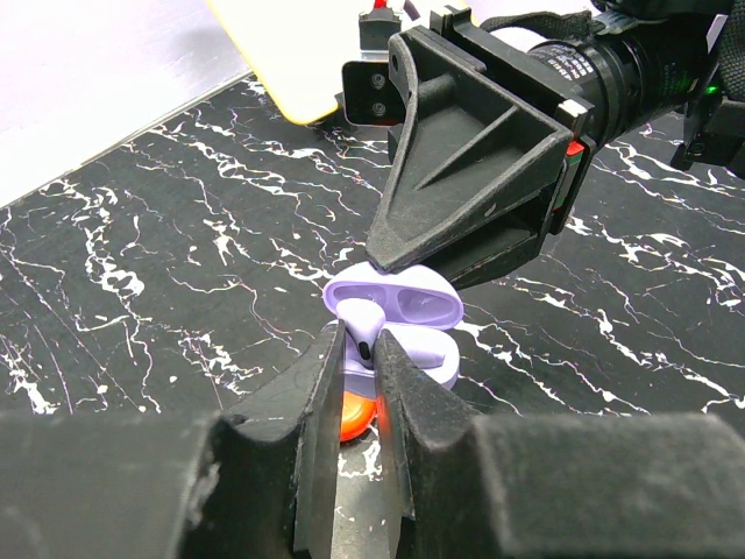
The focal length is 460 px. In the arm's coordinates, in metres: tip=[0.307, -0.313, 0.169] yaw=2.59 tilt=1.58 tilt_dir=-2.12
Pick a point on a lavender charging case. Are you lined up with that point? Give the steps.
Lavender charging case: at (423, 305)
Spot straight below the gripper: (358, 340)
Gap right in the image ≈ 0.022 m
Gap up in the image ≈ 0.012 m
Image right, in the arm's axes = (cos(yaw), sin(yaw)) = (cos(2.59), sin(2.59)) = (-0.852, 0.524)
Image up, in the arm's axes = (-sin(yaw), cos(yaw)) = (-0.524, -0.852)
Move = gap right × image right + gap up × image up = 0.022 × (-0.852, 0.524) + 0.012 × (-0.524, -0.852) = (-0.025, 0.001) m
Goal = tip + move = (0.307, -0.313) + (-0.025, 0.001) = (0.282, -0.312) m
Distance to move = √((-0.025)² + 0.001²) = 0.025 m
Lined up (within 0.02 m)? 0.025 ≥ 0.02, so no
